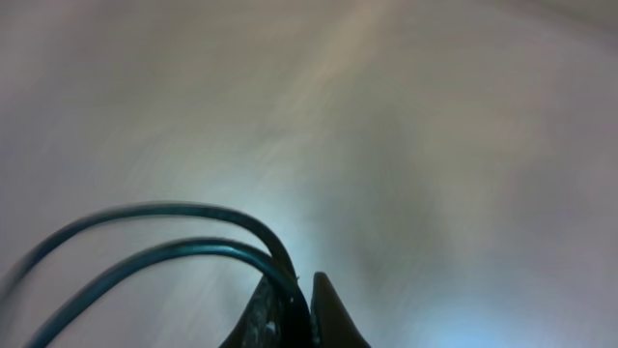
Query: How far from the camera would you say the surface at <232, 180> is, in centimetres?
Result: about 33.6 centimetres
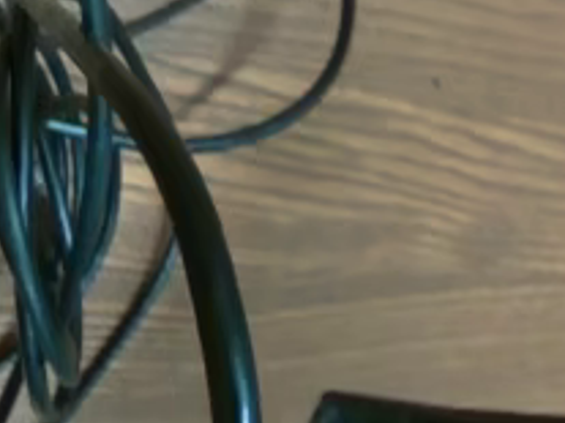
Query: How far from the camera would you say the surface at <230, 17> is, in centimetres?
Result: about 31.4 centimetres
